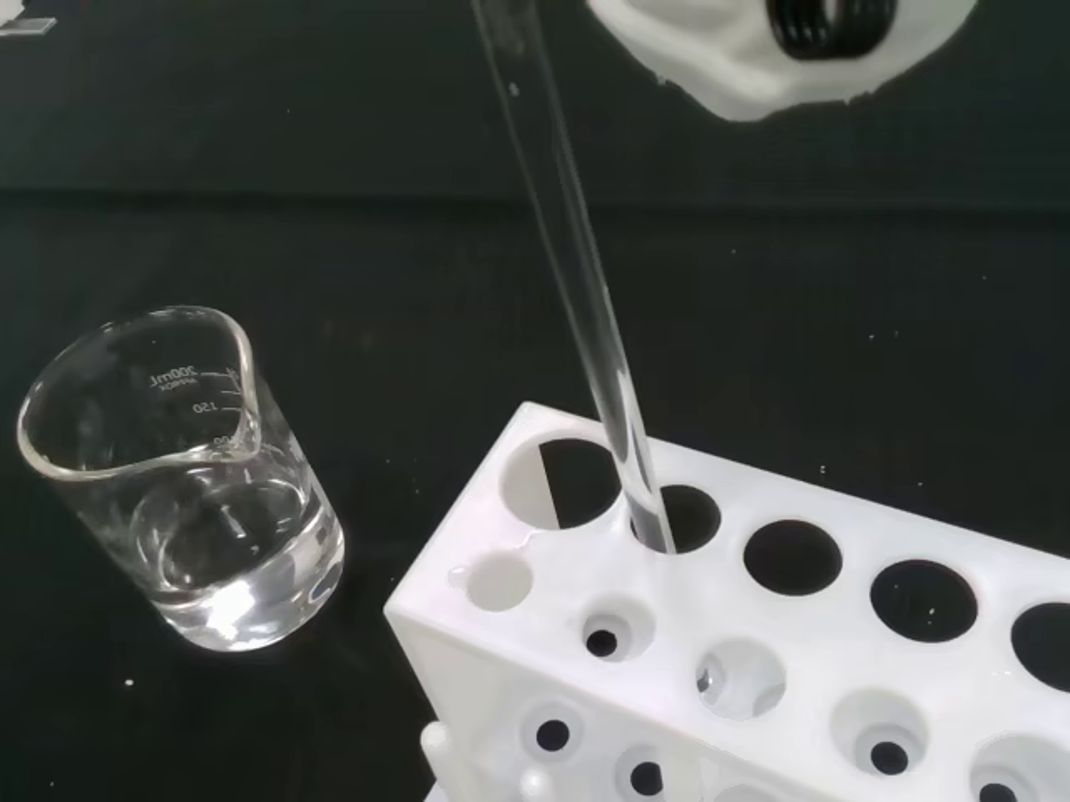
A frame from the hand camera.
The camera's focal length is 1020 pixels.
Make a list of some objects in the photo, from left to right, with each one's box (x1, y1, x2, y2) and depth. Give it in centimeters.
- clear glass beaker: [17, 307, 344, 652]; 33.9 cm
- white plastic test tube rack: [386, 404, 1070, 802]; 21.6 cm

